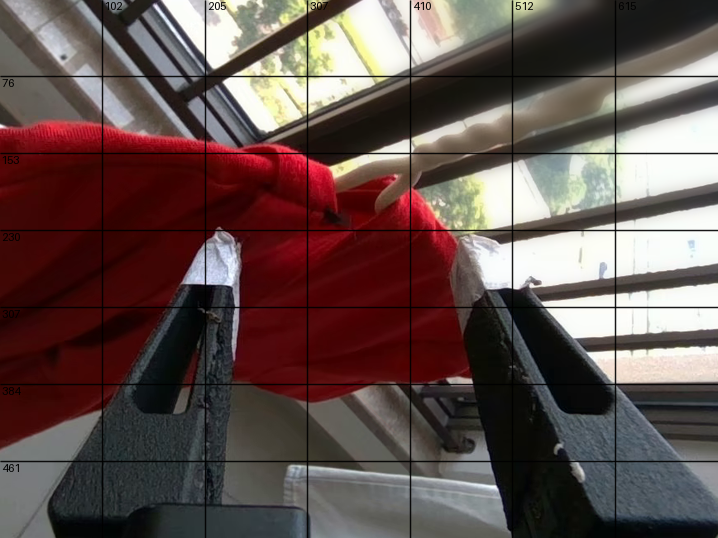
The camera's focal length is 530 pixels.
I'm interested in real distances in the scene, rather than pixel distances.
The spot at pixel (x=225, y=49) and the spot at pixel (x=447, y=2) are 332 millimeters apart.
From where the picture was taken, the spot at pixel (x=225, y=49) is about 801 millimeters away.
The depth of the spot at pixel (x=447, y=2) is 718 millimeters.
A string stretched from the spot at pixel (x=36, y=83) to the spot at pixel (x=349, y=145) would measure 465 millimeters.
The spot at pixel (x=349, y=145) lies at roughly 822 millimeters from the camera.
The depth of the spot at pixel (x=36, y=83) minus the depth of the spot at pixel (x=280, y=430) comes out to -400 millimeters.
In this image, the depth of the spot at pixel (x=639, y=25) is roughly 642 millimeters.
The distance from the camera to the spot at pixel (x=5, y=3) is 630 millimeters.
